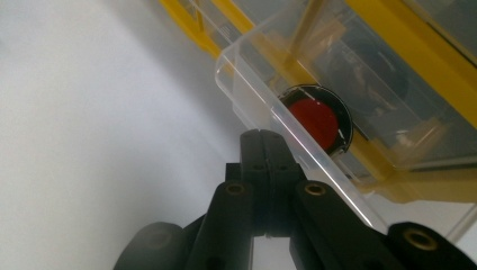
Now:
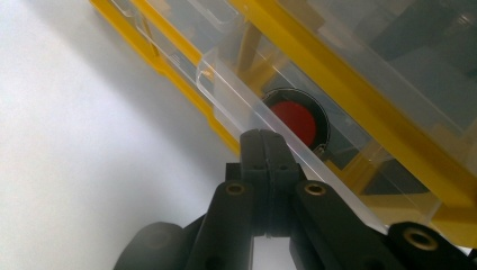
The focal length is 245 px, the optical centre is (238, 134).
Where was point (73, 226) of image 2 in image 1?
[121, 189]
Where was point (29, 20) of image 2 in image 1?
out of view
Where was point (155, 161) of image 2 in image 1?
[196, 134]
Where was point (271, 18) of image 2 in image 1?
out of view
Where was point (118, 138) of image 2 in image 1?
[162, 110]
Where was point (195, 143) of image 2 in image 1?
[234, 118]
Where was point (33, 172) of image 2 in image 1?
[86, 138]
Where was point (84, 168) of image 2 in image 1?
[131, 136]
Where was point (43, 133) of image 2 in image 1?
[94, 102]
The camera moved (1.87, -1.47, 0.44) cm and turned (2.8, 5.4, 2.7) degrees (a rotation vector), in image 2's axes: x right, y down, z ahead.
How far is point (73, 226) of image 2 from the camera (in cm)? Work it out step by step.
In image 1: (121, 189)
Lens distortion: small
With the camera's turn undone = (121, 189) rotated by (-2.8, -5.4, -2.7) degrees = (93, 211)
Parallax in x = 93 − 73 = 20 px
Pixels from centre = 93 − 238 = -145 px
Depth = (focal length × move right − pixels from centre × move ahead) ÷ parallax = (245 × 1.87 − (-145) × 0.44) ÷ 20 = (458.15 − (-63.8)) ÷ 20 = 521.95 ÷ 20 = 26.1 cm
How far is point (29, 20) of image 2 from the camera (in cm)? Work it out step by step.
In image 1: out of view, so can't triangulate
Depth by eye ≈ 31.7 cm
